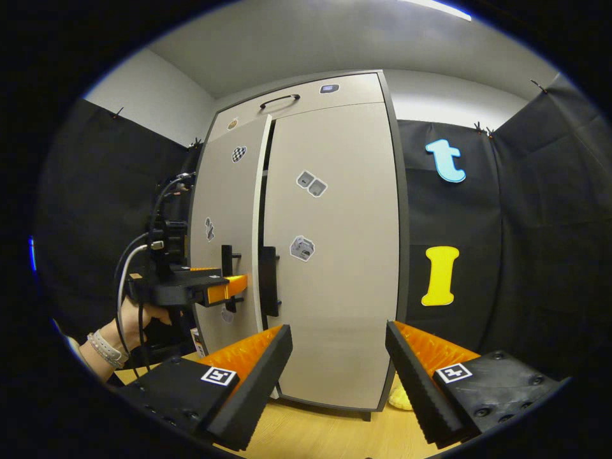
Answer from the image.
Compute the depth of the spot at (483,336) in camera coordinates. Give it in cm. Round it. Just the number.
60
Report the depth value at the spot at (480,262). Give it in cm. Round it. Just the number.
68
What depth would a depth sensor at the camera report for the spot at (346,115) (cm)? Round it. Just the number.
35
For this image, is the camera closer to the spot at (323,160) or not, when compared with the spot at (442,176)? Yes or no?
Yes
